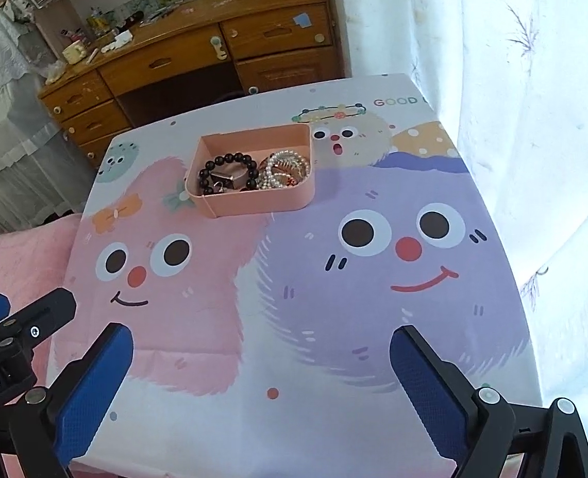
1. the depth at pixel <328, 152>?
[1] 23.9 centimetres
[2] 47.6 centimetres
[2]
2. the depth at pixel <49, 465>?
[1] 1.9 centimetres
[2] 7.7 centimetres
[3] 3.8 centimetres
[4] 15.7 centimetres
[3]
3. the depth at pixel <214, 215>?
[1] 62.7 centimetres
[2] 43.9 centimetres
[2]
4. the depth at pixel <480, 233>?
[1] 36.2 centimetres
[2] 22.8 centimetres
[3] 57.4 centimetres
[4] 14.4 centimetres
[1]
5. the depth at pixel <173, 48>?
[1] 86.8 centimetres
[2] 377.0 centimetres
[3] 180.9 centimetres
[1]
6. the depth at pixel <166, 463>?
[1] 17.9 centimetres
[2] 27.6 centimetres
[2]
